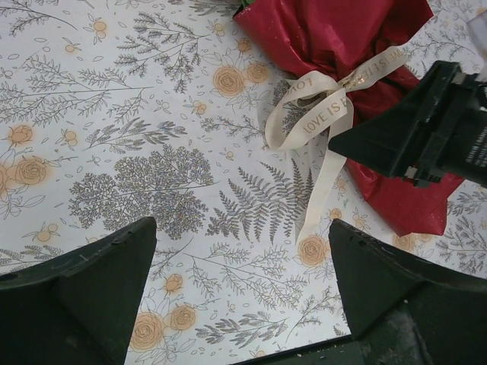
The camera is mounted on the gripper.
> From the camera's view, which side of the gripper is the cream ribbon at (333, 112) not on, right or left?
Left
> If this photo were flipped top-to-bottom, on which side of centre would the red paper at (329, 37) be: left or right?
Right
